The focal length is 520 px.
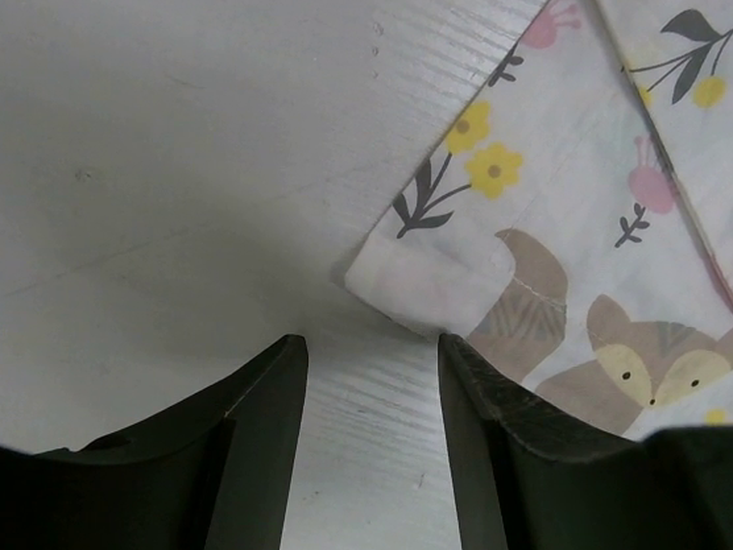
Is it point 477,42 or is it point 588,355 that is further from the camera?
point 588,355

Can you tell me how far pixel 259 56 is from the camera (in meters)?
0.128

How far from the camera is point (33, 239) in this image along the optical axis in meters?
0.139

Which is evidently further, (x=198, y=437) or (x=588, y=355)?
(x=588, y=355)

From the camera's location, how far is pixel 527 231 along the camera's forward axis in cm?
14.0

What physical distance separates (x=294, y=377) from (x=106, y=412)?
0.063 metres

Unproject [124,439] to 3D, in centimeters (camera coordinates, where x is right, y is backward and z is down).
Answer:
(-3.5, -7.5, 2.4)

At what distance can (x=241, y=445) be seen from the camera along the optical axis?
9.0 cm

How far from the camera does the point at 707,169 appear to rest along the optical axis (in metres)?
0.137

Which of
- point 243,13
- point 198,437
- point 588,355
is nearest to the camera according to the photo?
point 198,437

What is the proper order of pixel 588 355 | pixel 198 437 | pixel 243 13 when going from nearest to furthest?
pixel 198 437 → pixel 243 13 → pixel 588 355

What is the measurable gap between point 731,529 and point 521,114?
11.9cm

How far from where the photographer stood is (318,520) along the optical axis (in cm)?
16.9

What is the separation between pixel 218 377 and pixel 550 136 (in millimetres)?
115

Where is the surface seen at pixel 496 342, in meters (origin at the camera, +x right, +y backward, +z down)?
(0.038, -0.150, 0.020)

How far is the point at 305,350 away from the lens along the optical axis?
0.488 feet

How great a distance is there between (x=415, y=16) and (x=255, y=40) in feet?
0.129

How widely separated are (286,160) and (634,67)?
0.303 feet

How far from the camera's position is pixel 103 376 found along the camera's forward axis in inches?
5.96

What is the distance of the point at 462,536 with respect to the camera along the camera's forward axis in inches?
4.23

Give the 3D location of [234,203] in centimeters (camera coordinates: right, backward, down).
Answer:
(-3.5, -13.8, -1.9)

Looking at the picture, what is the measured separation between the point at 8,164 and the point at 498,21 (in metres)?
0.128
